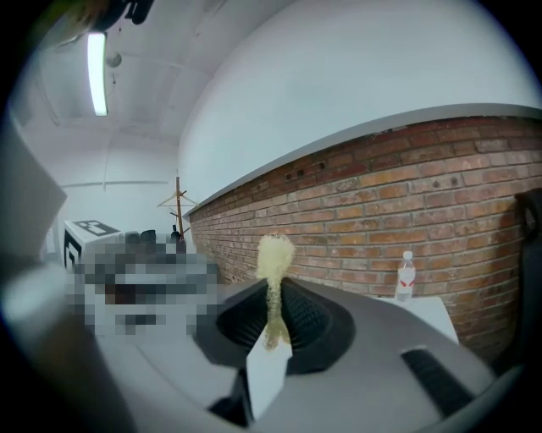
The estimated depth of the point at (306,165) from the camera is 24 inches.
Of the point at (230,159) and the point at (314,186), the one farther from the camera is the point at (230,159).
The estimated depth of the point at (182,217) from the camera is 81 inches.
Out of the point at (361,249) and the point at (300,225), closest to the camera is the point at (361,249).
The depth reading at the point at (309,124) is 17 inches.
